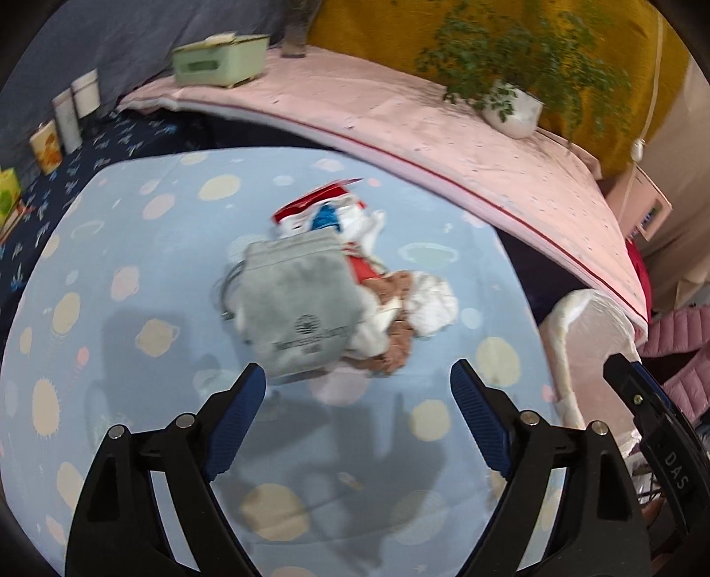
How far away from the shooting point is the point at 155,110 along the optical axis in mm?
437

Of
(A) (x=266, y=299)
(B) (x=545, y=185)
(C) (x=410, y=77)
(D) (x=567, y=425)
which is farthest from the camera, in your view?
(C) (x=410, y=77)

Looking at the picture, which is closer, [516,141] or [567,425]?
[567,425]

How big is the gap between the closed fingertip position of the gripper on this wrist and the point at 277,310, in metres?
0.064

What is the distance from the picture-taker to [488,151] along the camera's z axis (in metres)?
0.429

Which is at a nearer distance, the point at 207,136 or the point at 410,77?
the point at 207,136

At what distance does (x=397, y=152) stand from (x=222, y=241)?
0.253 metres

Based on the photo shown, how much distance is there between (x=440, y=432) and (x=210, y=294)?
0.220m

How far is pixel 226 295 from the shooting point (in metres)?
0.213

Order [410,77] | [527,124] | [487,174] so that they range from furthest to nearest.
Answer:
[410,77]
[527,124]
[487,174]

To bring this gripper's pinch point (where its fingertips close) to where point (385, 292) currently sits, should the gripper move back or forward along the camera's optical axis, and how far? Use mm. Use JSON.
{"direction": "forward", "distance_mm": 58}

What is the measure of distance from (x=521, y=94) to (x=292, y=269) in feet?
2.218

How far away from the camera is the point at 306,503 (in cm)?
13.9

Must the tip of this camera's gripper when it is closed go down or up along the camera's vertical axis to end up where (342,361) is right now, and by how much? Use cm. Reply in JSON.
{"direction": "down", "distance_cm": 2.1}

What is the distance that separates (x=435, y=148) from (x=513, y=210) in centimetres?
14.2

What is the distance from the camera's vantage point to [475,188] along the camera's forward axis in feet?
1.080

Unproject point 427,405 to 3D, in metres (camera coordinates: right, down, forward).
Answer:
(0.056, 0.092, 0.194)

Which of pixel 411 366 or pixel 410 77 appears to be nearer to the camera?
pixel 411 366

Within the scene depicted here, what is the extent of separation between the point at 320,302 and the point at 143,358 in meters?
0.158

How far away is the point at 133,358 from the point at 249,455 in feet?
0.408

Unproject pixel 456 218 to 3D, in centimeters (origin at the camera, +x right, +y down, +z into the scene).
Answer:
(13.1, -9.1, 33.3)

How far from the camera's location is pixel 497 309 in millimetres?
260

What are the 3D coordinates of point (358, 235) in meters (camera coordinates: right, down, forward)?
(0.002, -0.046, 0.239)

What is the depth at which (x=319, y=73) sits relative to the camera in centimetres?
55.0

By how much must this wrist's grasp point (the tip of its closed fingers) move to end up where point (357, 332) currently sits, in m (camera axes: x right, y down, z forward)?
(0.001, -0.007, 0.038)

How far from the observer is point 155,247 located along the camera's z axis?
0.225m

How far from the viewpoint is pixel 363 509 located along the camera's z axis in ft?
0.469
